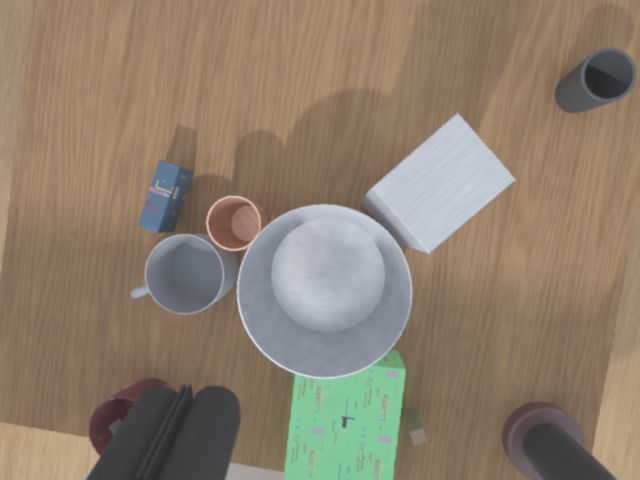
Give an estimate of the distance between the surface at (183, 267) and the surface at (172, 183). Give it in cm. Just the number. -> 11.0
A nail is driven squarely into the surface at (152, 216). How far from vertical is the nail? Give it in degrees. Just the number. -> 0
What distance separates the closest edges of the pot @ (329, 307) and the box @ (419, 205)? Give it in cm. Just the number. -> 0.9
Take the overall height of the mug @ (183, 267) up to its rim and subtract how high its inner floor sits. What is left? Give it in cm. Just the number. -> 7.0
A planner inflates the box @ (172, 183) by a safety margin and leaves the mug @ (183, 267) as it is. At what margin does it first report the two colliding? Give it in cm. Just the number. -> 1.6
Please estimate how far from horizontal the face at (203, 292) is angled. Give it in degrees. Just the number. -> 0
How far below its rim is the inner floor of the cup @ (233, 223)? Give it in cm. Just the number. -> 7.4
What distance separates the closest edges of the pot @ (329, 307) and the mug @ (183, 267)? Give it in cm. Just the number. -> 3.0
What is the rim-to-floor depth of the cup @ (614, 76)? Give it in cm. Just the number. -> 6.1
